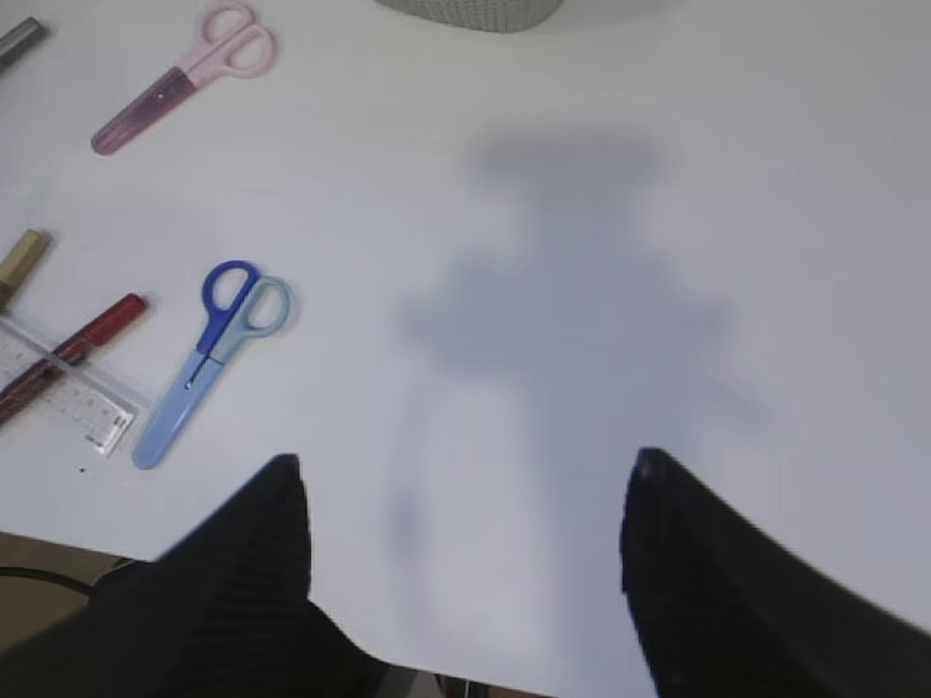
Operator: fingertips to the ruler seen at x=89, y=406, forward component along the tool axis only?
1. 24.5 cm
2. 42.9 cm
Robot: 1
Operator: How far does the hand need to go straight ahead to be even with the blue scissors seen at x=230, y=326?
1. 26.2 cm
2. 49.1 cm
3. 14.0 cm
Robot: 1
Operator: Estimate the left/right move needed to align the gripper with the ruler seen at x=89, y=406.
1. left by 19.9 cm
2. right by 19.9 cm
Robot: 1
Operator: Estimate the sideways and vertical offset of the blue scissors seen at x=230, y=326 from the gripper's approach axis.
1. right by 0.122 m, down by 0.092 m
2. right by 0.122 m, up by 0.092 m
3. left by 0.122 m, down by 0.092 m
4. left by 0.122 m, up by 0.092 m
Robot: 3
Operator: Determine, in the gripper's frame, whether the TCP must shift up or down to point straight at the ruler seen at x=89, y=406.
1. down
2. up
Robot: 1
